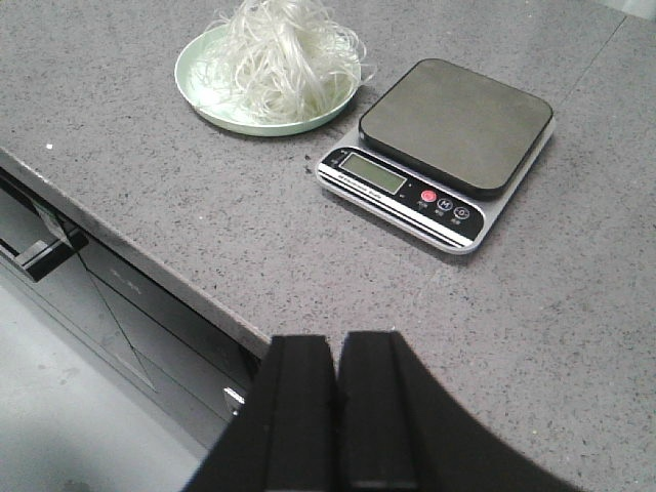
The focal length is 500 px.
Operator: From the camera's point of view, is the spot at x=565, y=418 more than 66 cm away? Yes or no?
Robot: no
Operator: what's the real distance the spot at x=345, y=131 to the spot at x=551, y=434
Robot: approximately 30.3 cm
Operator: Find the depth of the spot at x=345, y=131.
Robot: approximately 48.2 cm
